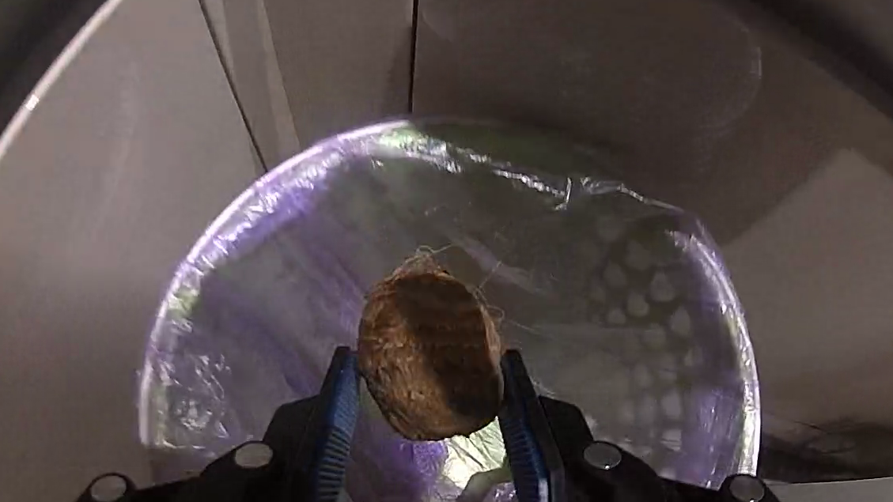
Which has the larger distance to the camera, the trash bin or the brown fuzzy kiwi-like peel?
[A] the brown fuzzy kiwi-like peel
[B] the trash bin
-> [B]
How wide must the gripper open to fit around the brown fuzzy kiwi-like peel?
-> 3.3 centimetres
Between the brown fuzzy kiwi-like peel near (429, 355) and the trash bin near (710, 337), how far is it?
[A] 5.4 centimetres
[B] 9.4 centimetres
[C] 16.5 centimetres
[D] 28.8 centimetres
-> [C]
